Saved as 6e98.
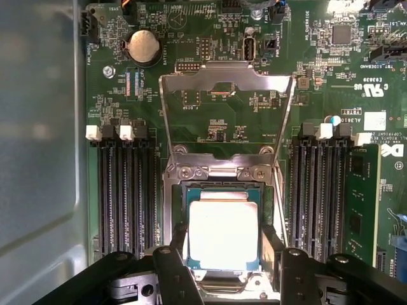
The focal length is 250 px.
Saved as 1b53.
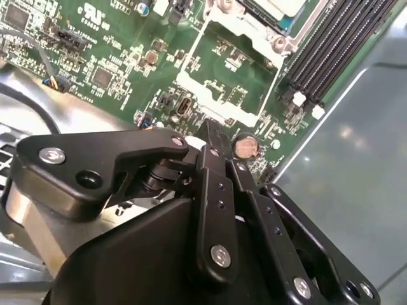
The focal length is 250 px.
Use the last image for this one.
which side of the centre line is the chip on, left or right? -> Left
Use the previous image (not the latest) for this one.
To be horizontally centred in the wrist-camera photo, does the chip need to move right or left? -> Left
